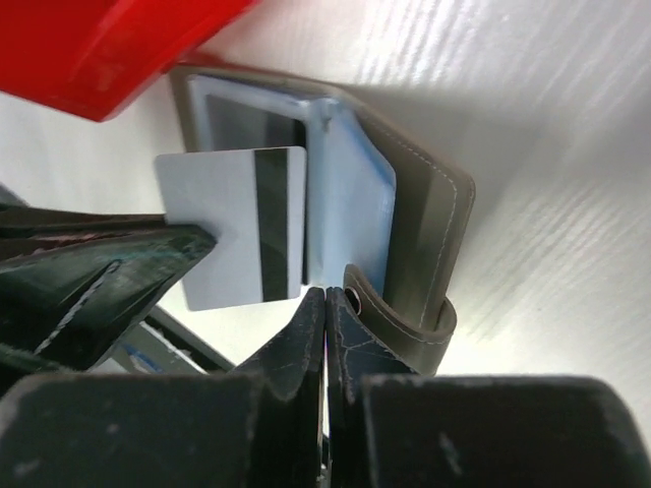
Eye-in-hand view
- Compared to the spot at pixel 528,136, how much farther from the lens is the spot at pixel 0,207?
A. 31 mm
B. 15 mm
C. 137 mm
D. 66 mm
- A
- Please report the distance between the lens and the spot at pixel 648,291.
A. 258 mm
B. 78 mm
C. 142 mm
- C
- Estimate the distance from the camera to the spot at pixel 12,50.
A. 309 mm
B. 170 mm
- B
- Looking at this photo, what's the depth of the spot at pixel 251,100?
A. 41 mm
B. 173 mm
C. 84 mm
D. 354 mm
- B
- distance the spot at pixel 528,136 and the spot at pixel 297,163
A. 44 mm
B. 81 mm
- B
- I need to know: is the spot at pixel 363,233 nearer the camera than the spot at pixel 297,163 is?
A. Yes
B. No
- A
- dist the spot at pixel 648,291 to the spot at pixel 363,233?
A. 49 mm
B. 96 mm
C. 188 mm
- B
